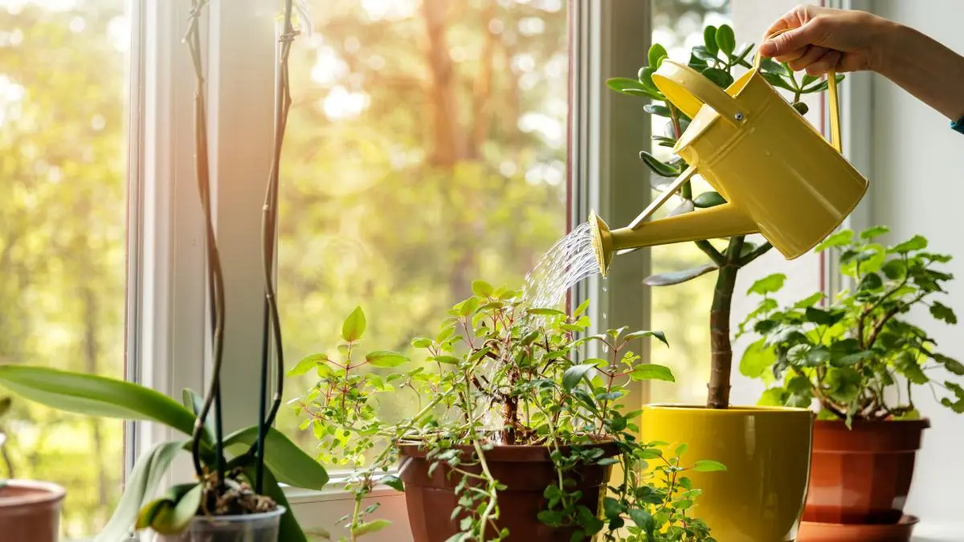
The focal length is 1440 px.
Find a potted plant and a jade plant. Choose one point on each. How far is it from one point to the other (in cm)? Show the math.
Potted plant: pixel (715, 422), depth ≈ 155.2 cm
Jade plant: pixel (676, 124), depth ≈ 154.0 cm
Offset in the image plane ≈ 32.4 cm
Depth offset = 155.2 - 154.0 = 1.2 cm
Straight-line distance = √(offset in the image plane² + depth offset²) = √(32.4² + 1.2²) = 32.4 cm
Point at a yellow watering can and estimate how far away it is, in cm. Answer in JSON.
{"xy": [745, 168], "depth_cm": 133.9}
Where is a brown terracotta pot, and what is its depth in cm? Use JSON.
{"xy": [512, 499], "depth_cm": 135.9}
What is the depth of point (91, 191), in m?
1.455
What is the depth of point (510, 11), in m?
1.759
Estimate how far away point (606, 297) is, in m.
1.777
